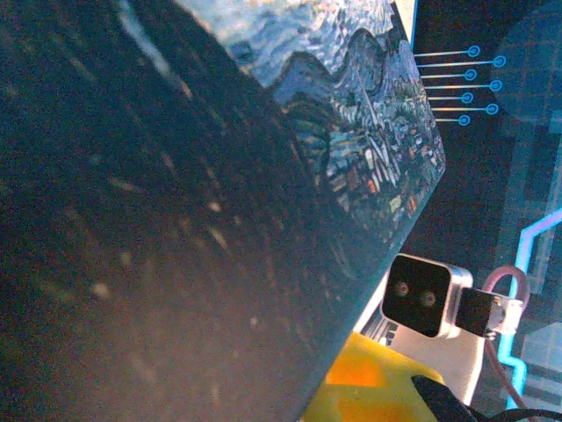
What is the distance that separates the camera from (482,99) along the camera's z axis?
0.562 meters

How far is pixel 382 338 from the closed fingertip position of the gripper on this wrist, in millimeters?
651

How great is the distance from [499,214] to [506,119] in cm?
15.7

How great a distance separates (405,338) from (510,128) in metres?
0.505

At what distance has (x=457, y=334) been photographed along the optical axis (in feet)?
0.614

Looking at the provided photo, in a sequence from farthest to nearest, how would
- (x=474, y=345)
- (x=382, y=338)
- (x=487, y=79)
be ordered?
(x=382, y=338) → (x=487, y=79) → (x=474, y=345)

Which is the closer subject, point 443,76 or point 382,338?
point 443,76

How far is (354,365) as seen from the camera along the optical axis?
0.064 meters

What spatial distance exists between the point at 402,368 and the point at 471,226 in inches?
24.51

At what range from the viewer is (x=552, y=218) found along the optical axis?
540 millimetres

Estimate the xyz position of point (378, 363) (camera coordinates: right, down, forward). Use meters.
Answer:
(0.019, 0.029, 0.065)

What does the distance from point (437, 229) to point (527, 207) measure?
0.469ft

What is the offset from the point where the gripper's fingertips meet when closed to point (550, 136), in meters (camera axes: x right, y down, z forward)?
(0.417, -0.149, 0.432)

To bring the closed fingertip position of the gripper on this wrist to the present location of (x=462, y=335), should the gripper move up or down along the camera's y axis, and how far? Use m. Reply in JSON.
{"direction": "down", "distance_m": 0.034}

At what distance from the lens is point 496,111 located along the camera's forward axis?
55.5 cm

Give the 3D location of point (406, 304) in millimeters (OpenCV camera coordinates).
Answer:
(73, 55, 199)

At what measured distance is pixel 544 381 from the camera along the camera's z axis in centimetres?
58.4

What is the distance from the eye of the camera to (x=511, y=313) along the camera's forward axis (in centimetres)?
18.2

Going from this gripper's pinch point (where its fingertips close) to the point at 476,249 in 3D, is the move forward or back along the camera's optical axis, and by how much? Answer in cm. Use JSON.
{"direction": "forward", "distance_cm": 51.0}

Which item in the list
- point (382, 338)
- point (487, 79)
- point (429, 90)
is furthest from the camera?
point (382, 338)

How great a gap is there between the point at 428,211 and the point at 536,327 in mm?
262

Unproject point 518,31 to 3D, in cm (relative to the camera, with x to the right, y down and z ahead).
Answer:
(36.8, -27.8, 52.5)

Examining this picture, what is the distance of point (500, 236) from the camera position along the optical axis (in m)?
0.581

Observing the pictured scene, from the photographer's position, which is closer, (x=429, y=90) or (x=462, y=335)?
(x=462, y=335)

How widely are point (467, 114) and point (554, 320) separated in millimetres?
372

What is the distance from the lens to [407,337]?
19.9 cm
